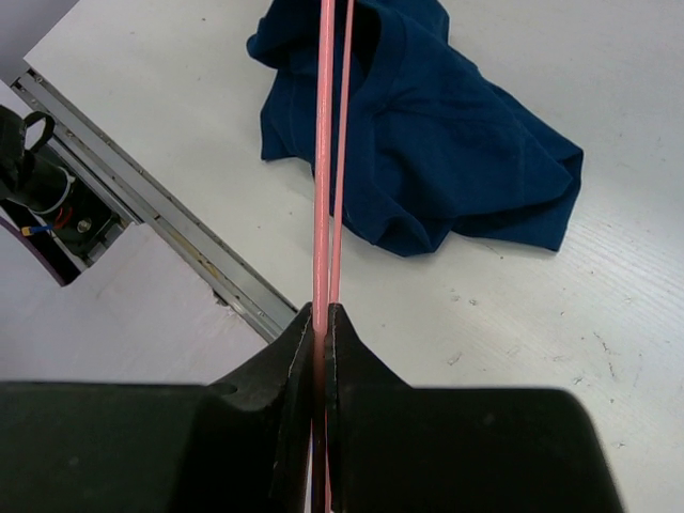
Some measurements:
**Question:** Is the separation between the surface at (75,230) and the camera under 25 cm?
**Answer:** No

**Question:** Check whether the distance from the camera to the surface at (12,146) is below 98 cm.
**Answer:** Yes

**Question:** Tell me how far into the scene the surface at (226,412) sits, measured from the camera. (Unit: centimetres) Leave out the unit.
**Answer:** 3.4

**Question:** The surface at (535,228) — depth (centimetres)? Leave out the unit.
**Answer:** 36.0

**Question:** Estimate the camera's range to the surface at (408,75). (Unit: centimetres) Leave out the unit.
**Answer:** 33.8

